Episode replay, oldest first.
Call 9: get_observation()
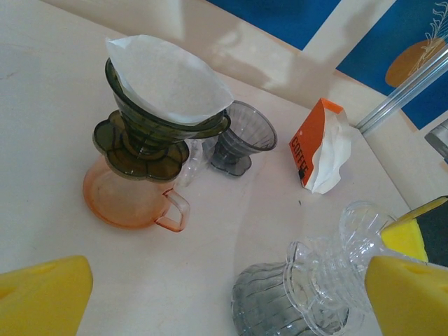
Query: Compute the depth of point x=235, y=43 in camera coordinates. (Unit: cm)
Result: 63.8 cm
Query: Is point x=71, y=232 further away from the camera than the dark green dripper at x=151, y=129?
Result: yes
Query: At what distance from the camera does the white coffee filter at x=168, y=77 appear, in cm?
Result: 23.1 cm
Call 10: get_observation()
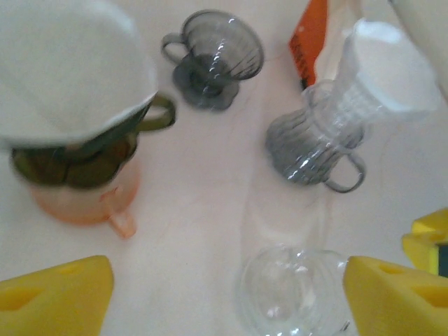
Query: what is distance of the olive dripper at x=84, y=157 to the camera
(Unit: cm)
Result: 21.5 cm
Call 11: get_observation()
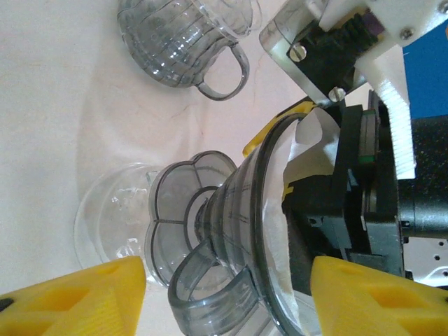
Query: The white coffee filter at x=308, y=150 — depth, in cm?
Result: 12.4 cm
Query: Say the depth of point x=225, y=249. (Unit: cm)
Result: 11.7 cm
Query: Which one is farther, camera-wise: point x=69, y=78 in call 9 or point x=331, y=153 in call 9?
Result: point x=331, y=153 in call 9
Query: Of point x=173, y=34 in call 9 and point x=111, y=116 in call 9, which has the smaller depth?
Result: point x=111, y=116 in call 9
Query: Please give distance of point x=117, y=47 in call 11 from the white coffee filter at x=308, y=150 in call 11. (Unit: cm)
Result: 21.9 cm
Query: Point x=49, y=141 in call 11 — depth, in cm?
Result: 20.3 cm
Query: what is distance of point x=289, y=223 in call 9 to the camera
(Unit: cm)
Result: 46.1 cm
